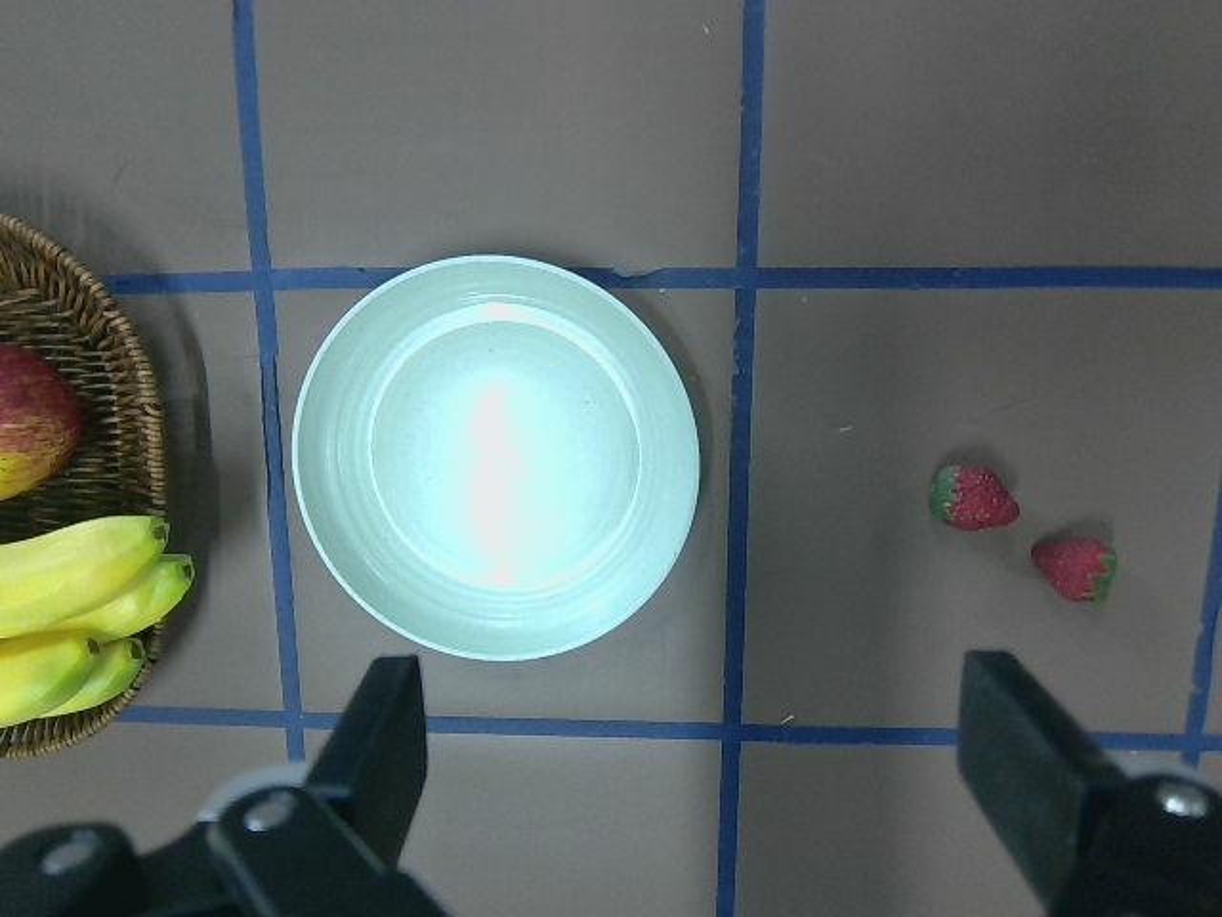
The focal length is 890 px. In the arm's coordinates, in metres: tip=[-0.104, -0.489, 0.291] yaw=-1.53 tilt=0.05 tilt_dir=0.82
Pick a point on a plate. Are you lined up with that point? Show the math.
Plate: at (499, 453)
Where the gripper would land: (684, 440)
Error right in the image: about -0.091 m
Error up in the image: about -0.007 m
Image right, in the arm's axes = (cos(yaw), sin(yaw)) = (cos(-1.53), sin(-1.53)) = (0.041, -0.999)
Image up, in the arm's axes = (-sin(yaw), cos(yaw)) = (0.999, 0.041)
Move = error right * image right + error up * image up = -0.091 * (0.041, -0.999) + (-0.007) * (0.999, 0.041) = (-0.011, 0.091) m
New position = tip + move = (-0.104, -0.489) + (-0.011, 0.091) = (-0.115, -0.398) m
Length of the move = sqrt((-0.011)^2 + 0.091^2) = 0.092 m
Lined up (within 0.02 m)? 0.092 >= 0.02, so no
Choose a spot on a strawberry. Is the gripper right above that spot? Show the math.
Strawberry: at (969, 497)
Where the gripper would land: (684, 440)
Error right in the image: about 0.130 m
Error up in the image: about -0.027 m
Image right, in the arm's axes = (cos(yaw), sin(yaw)) = (cos(-1.53), sin(-1.53)) = (0.041, -0.999)
Image up, in the arm's axes = (-sin(yaw), cos(yaw)) = (0.999, 0.041)
Move = error right * image right + error up * image up = 0.130 * (0.041, -0.999) + (-0.027) * (0.999, 0.041) = (-0.022, -0.131) m
New position = tip + move = (-0.104, -0.489) + (-0.022, -0.131) = (-0.126, -0.620) m
Length of the move = sqrt((-0.022)^2 + (-0.131)^2) = 0.133 m
Lined up (within 0.02 m)? 0.133 >= 0.02, so no
